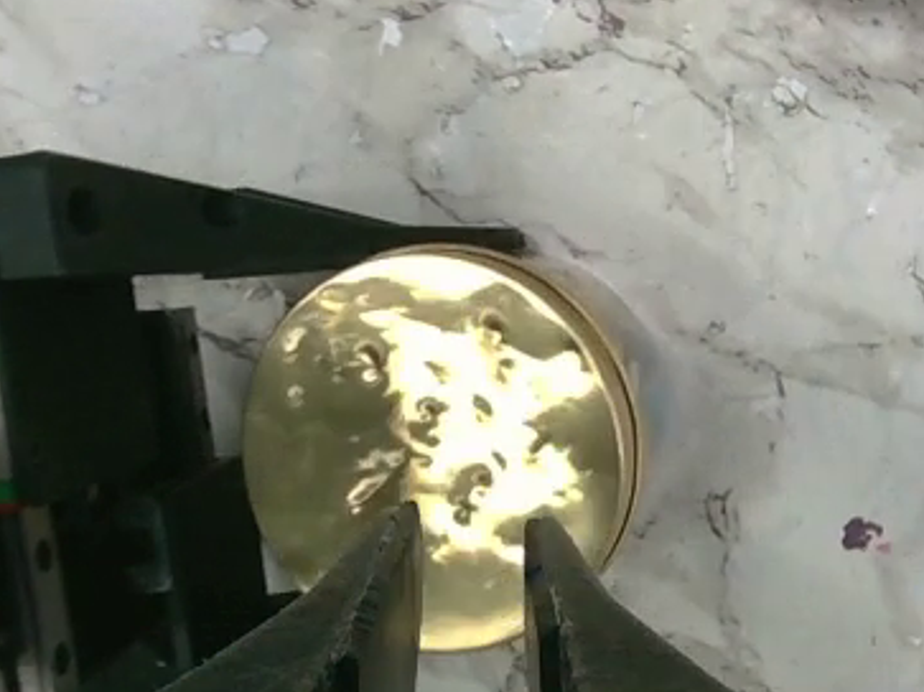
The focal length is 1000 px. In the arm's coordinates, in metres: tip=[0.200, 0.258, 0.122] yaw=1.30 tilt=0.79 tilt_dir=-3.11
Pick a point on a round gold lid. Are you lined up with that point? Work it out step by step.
Round gold lid: pixel (441, 382)
Going straight down, the gripper lands at: (550, 480)
Gap right in the picture ~ -0.021 m
Gap up in the picture ~ 0.019 m
Picture right, in the arm's axes = (cos(yaw), sin(yaw)) = (cos(1.30), sin(1.30)) = (0.267, 0.964)
Picture up, in the arm's axes = (-sin(yaw), cos(yaw)) = (-0.964, 0.267)
Move = gap right * picture right + gap up * picture up = -0.021 * (0.267, 0.964) + 0.019 * (-0.964, 0.267) = (-0.024, -0.015) m
New position = tip + move = (0.200, 0.258) + (-0.024, -0.015) = (0.176, 0.243) m
Length of the move = sqrt((-0.024)**2 + (-0.015)**2) = 0.028 m
Lined up (within 0.02 m)? 0.028 >= 0.02, so no
